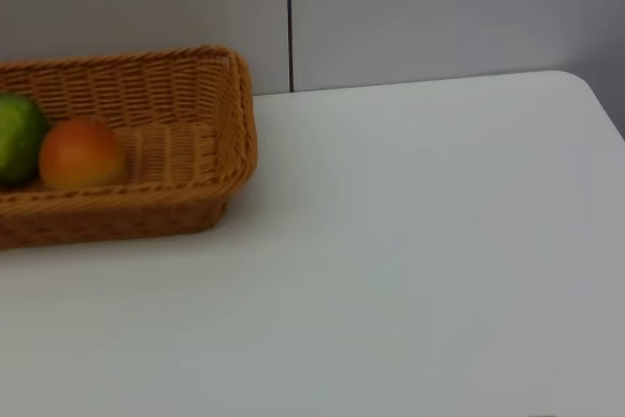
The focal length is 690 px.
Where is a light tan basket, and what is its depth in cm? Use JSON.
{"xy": [185, 151], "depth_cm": 57.0}
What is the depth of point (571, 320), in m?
0.44
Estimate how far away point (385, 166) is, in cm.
55.5
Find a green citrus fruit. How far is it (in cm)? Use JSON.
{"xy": [4, 139], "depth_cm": 50.5}
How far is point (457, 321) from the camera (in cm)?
44.5
